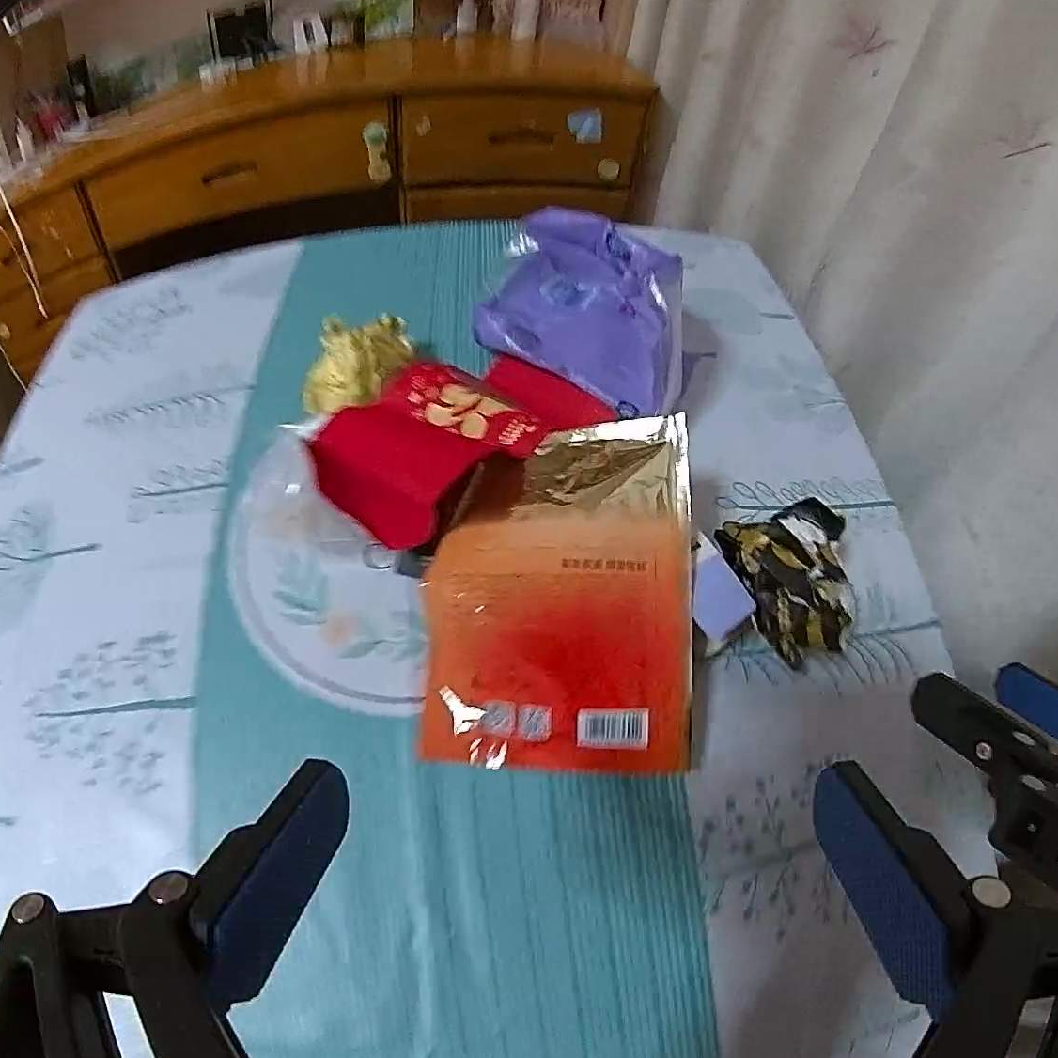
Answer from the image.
(1) Before I pick it up, is the orange foil pouch wider than 200 mm?
Solution: no
(2) depth from camera for the white curtain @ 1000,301
Answer in a sentence.
Solution: The camera is separated from the white curtain by 241 mm.
(3) What's the depth to the red snack bag @ 427,451? Tell me briefly.
Solution: The red snack bag @ 427,451 sits 243 mm from the camera.
(4) Depth check: which is nearer the camera, the black-and-gold wrapper @ 793,573 or the purple plastic bag @ 586,310? Answer in a sentence.
Solution: For the black-and-gold wrapper @ 793,573 versus the purple plastic bag @ 586,310, closer to the camera is the black-and-gold wrapper.
(5) Ranking the crumpled gold wrapper @ 356,366 and the wooden dresser by distance from the camera, which comes out farther? Answer in a sentence.
Solution: Of the crumpled gold wrapper @ 356,366 and the wooden dresser, the more distant from the viewpoint is the wooden dresser.
(6) How far off is the orange foil pouch from whoever took this picture? Answer in a sentence.
Solution: From where the picture was taken, the orange foil pouch is about 234 mm away.
